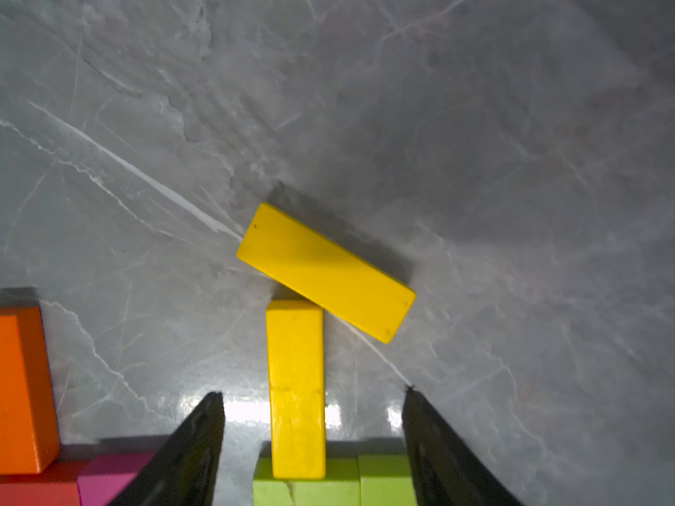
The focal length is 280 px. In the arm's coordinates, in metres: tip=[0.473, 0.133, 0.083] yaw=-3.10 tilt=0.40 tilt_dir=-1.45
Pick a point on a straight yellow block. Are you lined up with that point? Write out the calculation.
Straight yellow block: at (295, 350)
Spot straight below the gripper: (306, 344)
Offset right in the image ≈ -0.005 m
Offset up in the image ≈ -0.004 m
Image right, in the arm's axes = (cos(yaw), sin(yaw)) = (cos(-3.10), sin(-3.10)) = (-0.999, -0.042)
Image up, in the arm's axes = (-sin(yaw), cos(yaw)) = (0.042, -0.999)
Move = offset right × image right + offset up × image up = -0.005 × (-0.999, -0.042) + (-0.004) × (0.042, -0.999) = (0.005, 0.004) m
Goal = tip + move = (0.473, 0.133) + (0.005, 0.004) = (0.478, 0.137) m
Length of the move = √(0.005² + 0.004²) = 0.006 m
Lined up (within 0.02 m)? 0.006 < 0.02, so yes
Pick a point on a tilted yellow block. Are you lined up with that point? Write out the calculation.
Tilted yellow block: at (325, 271)
Spot straight below the gripper: (306, 344)
Offset right in the image ≈ 0.009 m
Offset up in the image ≈ 0.036 m
Image right, in the arm's axes = (cos(yaw), sin(yaw)) = (cos(-3.10), sin(-3.10)) = (-0.999, -0.042)
Image up, in the arm's axes = (-sin(yaw), cos(yaw)) = (0.042, -0.999)
Move = offset right × image right + offset up × image up = 0.009 × (-0.999, -0.042) + 0.036 × (0.042, -0.999) = (-0.007, -0.036) m
Goal = tip + move = (0.473, 0.133) + (-0.007, -0.036) = (0.466, 0.097) m
Length of the move = √((-0.007)² + (-0.036)²) = 0.037 m
Lined up (within 0.02 m)? 0.037 ≥ 0.02, so no
